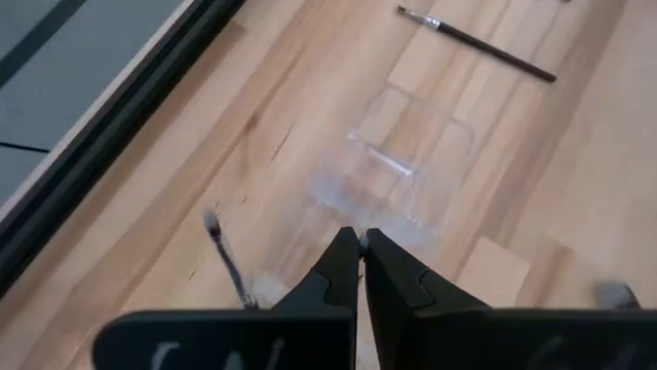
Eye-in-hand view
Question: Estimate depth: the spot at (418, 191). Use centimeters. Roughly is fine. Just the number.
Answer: 25

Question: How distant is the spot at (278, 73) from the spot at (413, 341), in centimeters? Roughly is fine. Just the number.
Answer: 24

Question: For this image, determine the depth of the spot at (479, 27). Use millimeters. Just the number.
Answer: 279

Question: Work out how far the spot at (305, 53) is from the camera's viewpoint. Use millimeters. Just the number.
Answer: 264

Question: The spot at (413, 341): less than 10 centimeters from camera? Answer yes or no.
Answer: yes

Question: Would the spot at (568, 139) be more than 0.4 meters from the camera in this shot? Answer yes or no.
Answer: no

